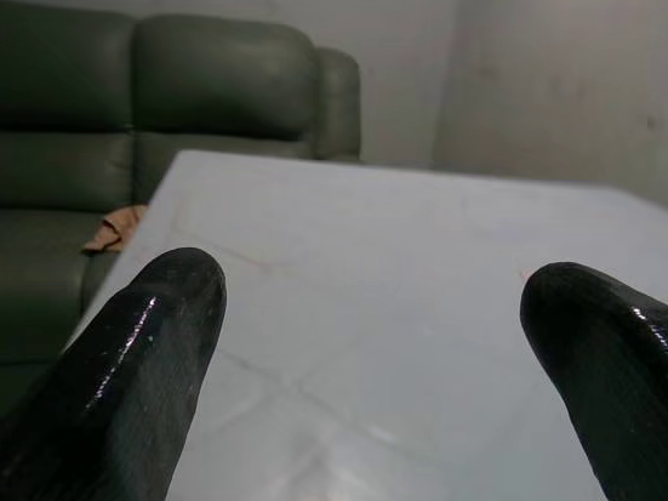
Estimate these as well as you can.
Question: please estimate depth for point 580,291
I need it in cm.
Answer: 8.4 cm.

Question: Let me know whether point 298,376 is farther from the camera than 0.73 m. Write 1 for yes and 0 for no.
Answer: 0

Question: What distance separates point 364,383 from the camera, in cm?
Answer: 30.1 cm.

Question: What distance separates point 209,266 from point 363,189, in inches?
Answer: 28.6 in.

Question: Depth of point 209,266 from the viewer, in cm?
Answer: 9.7 cm.

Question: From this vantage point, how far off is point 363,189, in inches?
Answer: 32.0 in.

